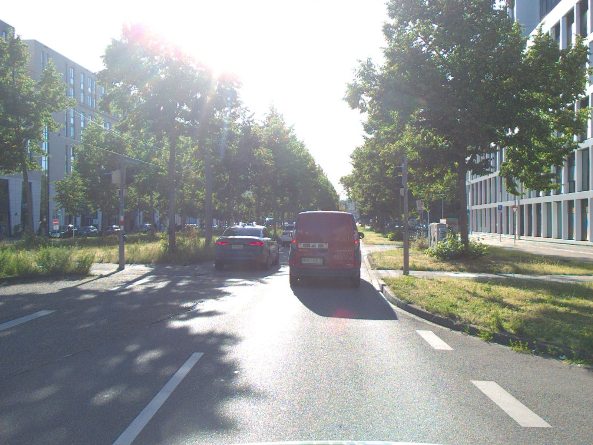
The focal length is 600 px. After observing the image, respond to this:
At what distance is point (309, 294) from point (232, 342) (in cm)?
522

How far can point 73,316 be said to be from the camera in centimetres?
957

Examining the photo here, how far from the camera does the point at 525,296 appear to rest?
470 inches

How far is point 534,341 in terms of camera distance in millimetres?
7800

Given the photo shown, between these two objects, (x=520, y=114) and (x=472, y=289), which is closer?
(x=472, y=289)

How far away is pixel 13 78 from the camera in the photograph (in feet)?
110

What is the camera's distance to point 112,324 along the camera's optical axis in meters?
8.93

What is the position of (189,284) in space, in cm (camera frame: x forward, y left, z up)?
(1441, 254, -143)

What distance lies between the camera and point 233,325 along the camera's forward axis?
29.2 ft

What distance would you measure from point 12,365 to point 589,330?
22.3ft

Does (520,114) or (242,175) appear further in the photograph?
(242,175)

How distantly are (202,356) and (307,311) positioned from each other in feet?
13.2

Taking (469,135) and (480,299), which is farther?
(469,135)

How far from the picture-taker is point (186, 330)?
8.59 meters

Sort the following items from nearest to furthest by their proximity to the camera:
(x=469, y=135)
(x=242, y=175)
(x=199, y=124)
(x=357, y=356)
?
(x=357, y=356)
(x=469, y=135)
(x=199, y=124)
(x=242, y=175)

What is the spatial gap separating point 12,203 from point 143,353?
77.5 metres

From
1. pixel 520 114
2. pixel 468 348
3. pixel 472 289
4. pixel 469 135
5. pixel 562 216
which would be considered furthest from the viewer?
pixel 562 216

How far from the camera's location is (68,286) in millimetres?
13752

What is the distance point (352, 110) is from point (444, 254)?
6.38m

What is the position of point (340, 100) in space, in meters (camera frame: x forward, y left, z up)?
(23.15, -1.72, 4.50)

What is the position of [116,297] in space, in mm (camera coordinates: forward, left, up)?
(12004, 3568, -1429)

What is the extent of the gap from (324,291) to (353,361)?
669cm

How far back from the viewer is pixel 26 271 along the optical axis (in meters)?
15.1
